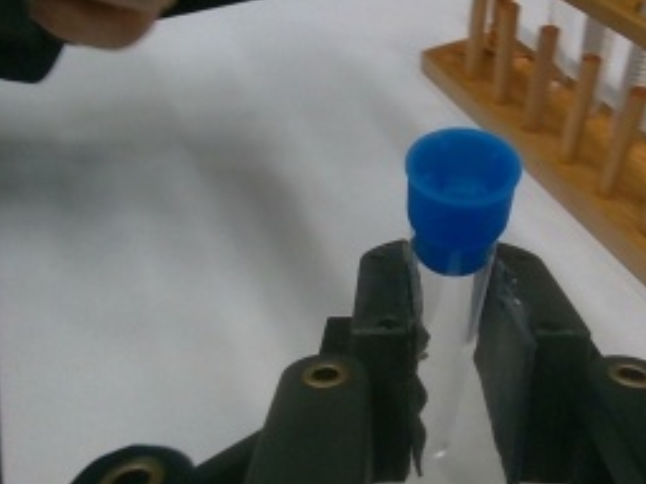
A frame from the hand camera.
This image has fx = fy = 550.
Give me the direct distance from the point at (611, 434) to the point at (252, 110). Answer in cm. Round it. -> Roughly 33cm.
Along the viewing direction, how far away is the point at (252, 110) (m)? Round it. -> Roughly 0.36m.
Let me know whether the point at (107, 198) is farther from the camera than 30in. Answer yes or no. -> No.
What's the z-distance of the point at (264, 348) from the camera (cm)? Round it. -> Roughly 24cm.
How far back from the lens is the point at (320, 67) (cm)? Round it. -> Roughly 39cm.
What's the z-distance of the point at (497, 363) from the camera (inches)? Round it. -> Roughly 3in.
